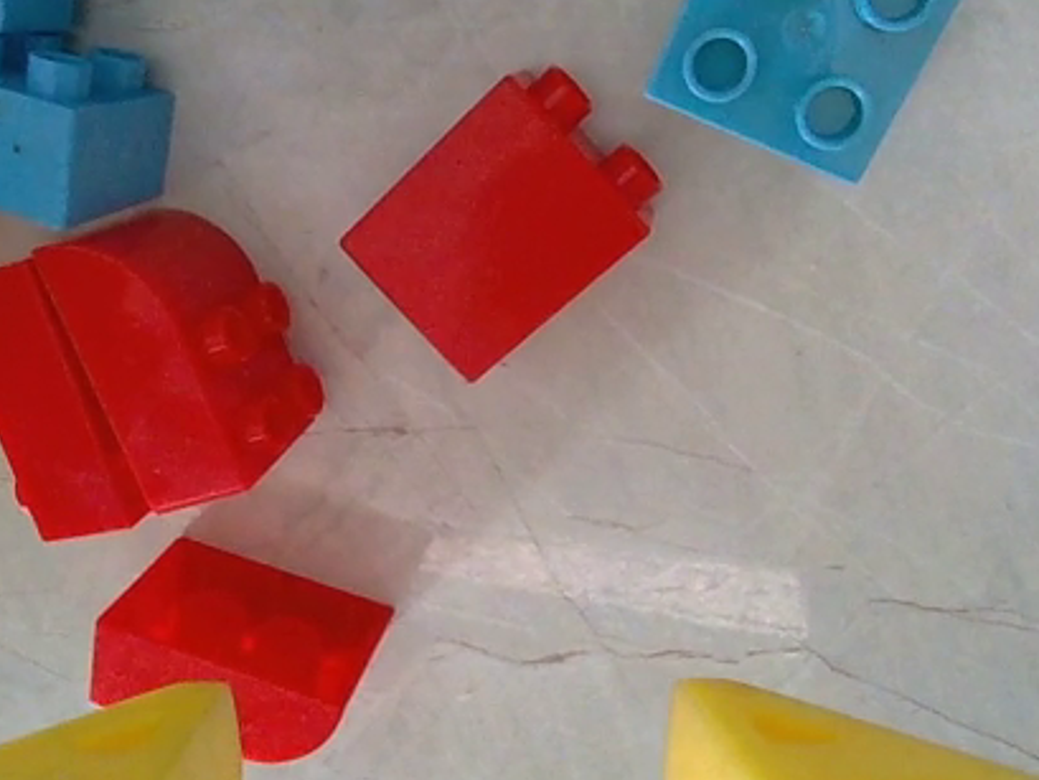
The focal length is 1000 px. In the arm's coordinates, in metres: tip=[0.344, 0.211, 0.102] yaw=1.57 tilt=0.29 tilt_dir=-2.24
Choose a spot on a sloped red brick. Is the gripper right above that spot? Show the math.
Sloped red brick: pixel (196, 354)
Where the gripper would land: (561, 417)
Error right in the picture ~ -0.053 m
Error up in the picture ~ 0.018 m
Picture right, in the arm's axes = (cos(yaw), sin(yaw)) = (cos(1.57), sin(1.57)) = (0.001, 1.000)
Picture up, in the arm's axes = (-sin(yaw), cos(yaw)) = (-1.000, 0.001)
Move = error right * picture right + error up * picture up = -0.053 * (0.001, 1.000) + 0.018 * (-1.000, 0.001) = (-0.018, -0.053) m
Target = tip + move = (0.344, 0.211) + (-0.018, -0.053) = (0.326, 0.158) m
Length of the move = sqrt((-0.018)**2 + (-0.053)**2) = 0.056 m
Lined up (within 0.02 m)? 0.056 >= 0.02, so no
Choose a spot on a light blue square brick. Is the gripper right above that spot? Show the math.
Light blue square brick: pixel (814, 21)
Where the gripper would land: (561, 417)
Error right in the picture ~ 0.035 m
Error up in the picture ~ 0.065 m
Picture right, in the arm's axes = (cos(yaw), sin(yaw)) = (cos(1.57), sin(1.57)) = (0.001, 1.000)
Picture up, in the arm's axes = (-sin(yaw), cos(yaw)) = (-1.000, 0.001)
Move = error right * picture right + error up * picture up = 0.035 * (0.001, 1.000) + 0.065 * (-1.000, 0.001) = (-0.065, 0.035) m
Target = tip + move = (0.344, 0.211) + (-0.065, 0.035) = (0.279, 0.246) m
Length of the move = sqrt((-0.065)**2 + 0.035**2) = 0.074 m
Lined up (within 0.02 m)? 0.074 >= 0.02, so no
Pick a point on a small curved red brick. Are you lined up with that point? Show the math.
Small curved red brick: pixel (245, 644)
Where the gripper would land: (561, 417)
Error right in the picture ~ -0.053 m
Error up in the picture ~ -0.038 m
Picture right, in the arm's axes = (cos(yaw), sin(yaw)) = (cos(1.57), sin(1.57)) = (0.001, 1.000)
Picture up, in the arm's axes = (-sin(yaw), cos(yaw)) = (-1.000, 0.001)
Move = error right * picture right + error up * picture up = -0.053 * (0.001, 1.000) + (-0.038) * (-1.000, 0.001) = (0.038, -0.053) m
Target = tip + move = (0.344, 0.211) + (0.038, -0.053) = (0.382, 0.158) m
Length of the move = sqrt(0.038**2 + (-0.053)**2) = 0.065 m
Lined up (within 0.02 m)? 0.065 >= 0.02, so no
